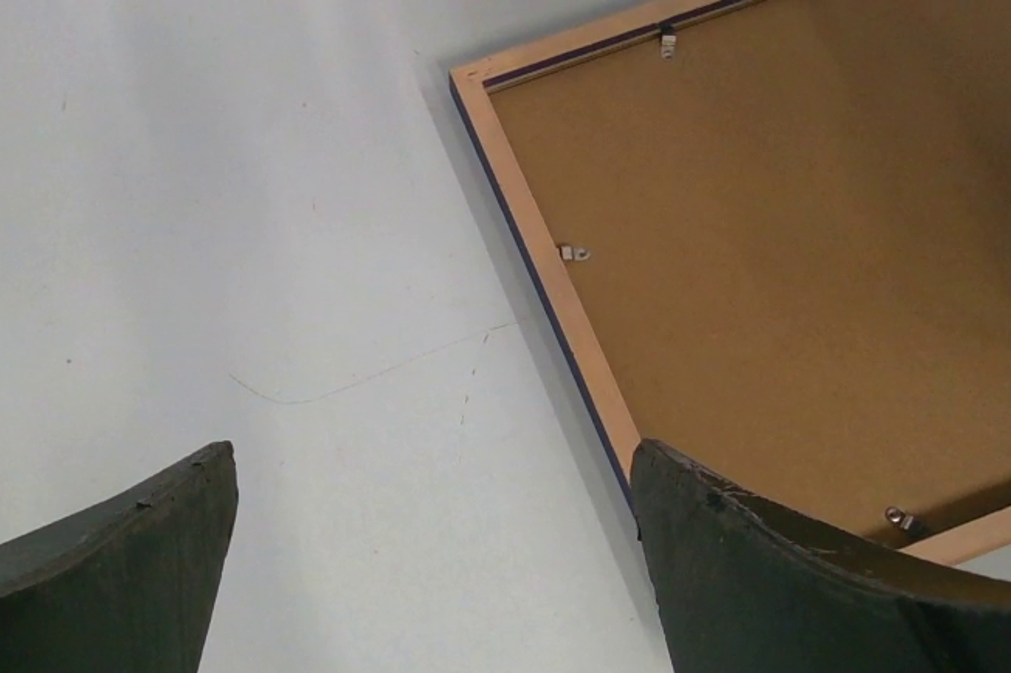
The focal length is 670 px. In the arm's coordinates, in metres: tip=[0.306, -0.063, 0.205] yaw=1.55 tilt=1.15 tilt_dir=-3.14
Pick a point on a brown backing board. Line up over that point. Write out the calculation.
Brown backing board: pixel (816, 182)
Where the gripper would land: (463, 515)
Offset right in the image ≈ 0.198 m
Offset up in the image ≈ 0.175 m
Image right, in the arm's axes = (cos(yaw), sin(yaw)) = (cos(1.55), sin(1.55)) = (0.021, 1.000)
Image up, in the arm's axes = (-sin(yaw), cos(yaw)) = (-1.000, 0.021)
Move = offset right × image right + offset up × image up = 0.198 × (0.021, 1.000) + 0.175 × (-1.000, 0.021) = (-0.171, 0.202) m
New position = tip + move = (0.306, -0.063) + (-0.171, 0.202) = (0.135, 0.139) m
Length of the move = √((-0.171)² + 0.202²) = 0.265 m
Lined up before moving (within 0.02 m)? 0.265 ≥ 0.02, so no
